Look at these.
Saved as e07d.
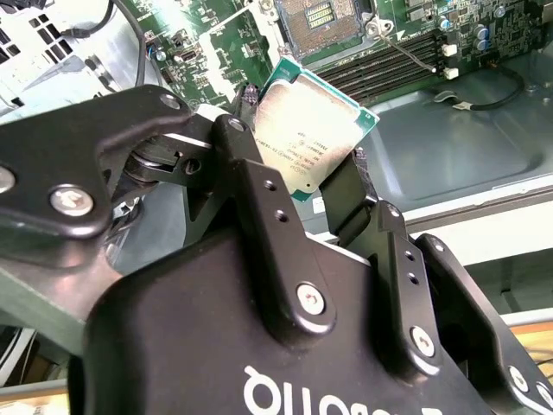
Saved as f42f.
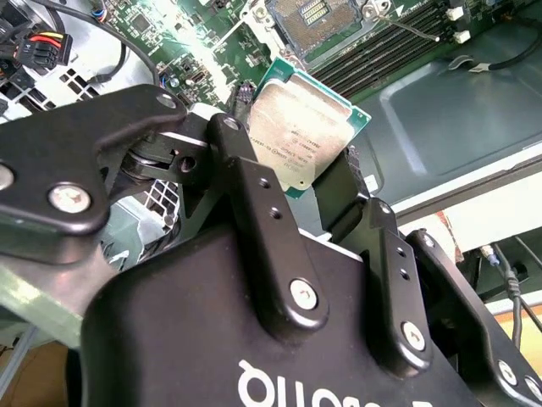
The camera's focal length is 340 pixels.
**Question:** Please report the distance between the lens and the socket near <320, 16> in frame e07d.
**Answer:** 10.4 inches from the camera.

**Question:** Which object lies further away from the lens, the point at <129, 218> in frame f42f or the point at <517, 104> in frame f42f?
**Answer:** The point at <129, 218> in frame f42f is the farther one.

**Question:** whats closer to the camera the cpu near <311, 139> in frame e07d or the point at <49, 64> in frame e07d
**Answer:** Pretty sure it's the cpu near <311, 139> in frame e07d.

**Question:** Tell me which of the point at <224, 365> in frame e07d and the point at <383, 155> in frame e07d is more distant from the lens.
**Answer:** I think the point at <383, 155> in frame e07d.

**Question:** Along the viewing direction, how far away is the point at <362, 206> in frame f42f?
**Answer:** It's roughly 5.2 inches from the lens.

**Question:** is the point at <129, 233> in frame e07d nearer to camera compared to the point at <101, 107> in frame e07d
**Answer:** No.

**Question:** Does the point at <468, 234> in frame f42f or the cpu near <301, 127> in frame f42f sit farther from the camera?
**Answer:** The point at <468, 234> in frame f42f is further.

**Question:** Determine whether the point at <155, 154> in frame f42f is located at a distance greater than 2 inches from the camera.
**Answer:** Yes.

